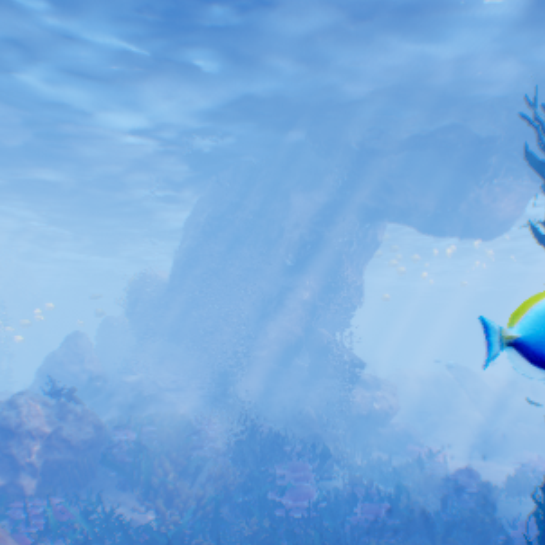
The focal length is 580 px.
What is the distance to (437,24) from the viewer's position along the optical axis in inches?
593

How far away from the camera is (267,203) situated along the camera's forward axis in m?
25.5

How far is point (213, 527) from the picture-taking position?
39.5ft

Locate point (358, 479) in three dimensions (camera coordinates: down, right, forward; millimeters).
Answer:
(5812, 2422, 15575)

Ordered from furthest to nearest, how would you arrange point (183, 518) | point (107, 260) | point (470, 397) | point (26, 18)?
point (107, 260), point (470, 397), point (26, 18), point (183, 518)

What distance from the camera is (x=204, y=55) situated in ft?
56.2

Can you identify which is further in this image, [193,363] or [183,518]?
[193,363]

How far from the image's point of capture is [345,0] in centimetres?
1431

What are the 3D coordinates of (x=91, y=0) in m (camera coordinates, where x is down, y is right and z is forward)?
(-6.47, -4.32, 14.87)

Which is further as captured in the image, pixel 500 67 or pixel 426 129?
pixel 426 129

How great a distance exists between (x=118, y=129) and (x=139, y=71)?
5040 millimetres

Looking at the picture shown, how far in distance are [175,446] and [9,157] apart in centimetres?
1827

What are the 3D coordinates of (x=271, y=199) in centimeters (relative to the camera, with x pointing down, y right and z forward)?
(-304, 4, 2533)

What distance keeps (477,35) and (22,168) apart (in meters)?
21.4

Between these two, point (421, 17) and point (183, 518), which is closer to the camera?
point (183, 518)

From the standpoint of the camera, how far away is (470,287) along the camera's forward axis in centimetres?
6879

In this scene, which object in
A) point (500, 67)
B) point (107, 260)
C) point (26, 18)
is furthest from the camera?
point (107, 260)

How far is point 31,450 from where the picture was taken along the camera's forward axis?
1251 cm

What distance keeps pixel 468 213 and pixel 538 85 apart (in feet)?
20.7

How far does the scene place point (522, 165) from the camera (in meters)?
19.3

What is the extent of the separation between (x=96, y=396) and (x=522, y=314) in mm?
24870

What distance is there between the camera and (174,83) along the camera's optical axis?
19.0 m

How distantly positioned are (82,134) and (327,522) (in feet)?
58.8
